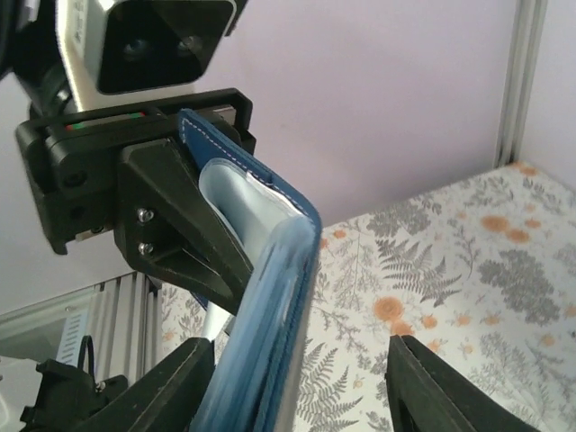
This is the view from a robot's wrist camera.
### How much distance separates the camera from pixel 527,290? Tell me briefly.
0.508 m from the camera.

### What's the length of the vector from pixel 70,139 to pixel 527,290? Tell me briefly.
Best guess: 0.559 m.

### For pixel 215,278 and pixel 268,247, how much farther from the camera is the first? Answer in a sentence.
Pixel 215,278 sits 0.058 m further back.

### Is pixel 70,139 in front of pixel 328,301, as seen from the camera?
yes

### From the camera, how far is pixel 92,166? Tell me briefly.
0.144 m.

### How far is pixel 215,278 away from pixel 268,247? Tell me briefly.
Approximately 0.065 m.

